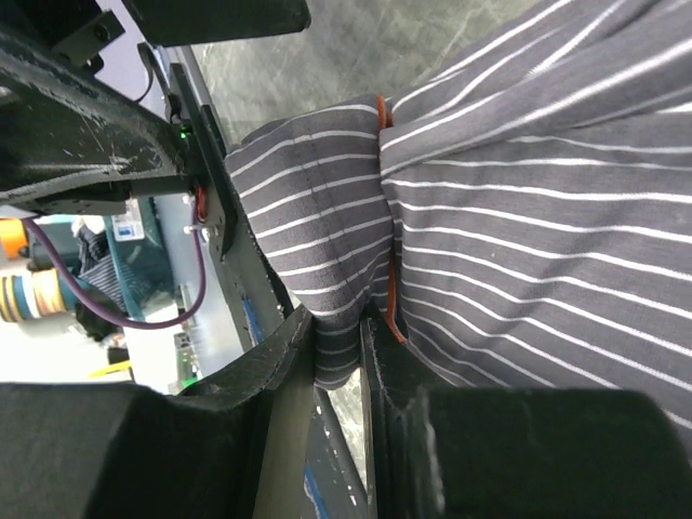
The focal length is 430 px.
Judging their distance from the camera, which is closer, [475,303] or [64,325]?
[475,303]

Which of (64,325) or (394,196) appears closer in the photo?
(394,196)

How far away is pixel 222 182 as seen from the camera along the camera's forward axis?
34.5 centimetres

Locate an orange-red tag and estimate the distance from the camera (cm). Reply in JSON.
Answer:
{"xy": [382, 114], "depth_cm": 12.1}

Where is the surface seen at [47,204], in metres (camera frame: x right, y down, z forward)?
(-0.226, -0.038, 0.309)

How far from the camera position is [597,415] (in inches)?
1.27

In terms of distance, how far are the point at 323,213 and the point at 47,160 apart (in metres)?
0.07

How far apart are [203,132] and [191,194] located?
2.25 inches

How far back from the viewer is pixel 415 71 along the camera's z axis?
0.13 metres

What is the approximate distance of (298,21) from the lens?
0.427 feet

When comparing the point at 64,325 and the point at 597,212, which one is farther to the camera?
the point at 64,325

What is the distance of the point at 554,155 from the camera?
0.09 m

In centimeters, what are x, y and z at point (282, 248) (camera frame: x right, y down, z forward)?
(-2.0, -0.3, 12.0)

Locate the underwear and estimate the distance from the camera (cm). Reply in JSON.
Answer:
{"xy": [519, 249], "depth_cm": 9.8}

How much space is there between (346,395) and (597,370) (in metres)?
0.15

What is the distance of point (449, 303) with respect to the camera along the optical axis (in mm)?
122

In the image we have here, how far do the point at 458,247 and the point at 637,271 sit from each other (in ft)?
0.14

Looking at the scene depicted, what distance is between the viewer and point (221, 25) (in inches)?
5.59

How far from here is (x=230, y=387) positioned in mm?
74
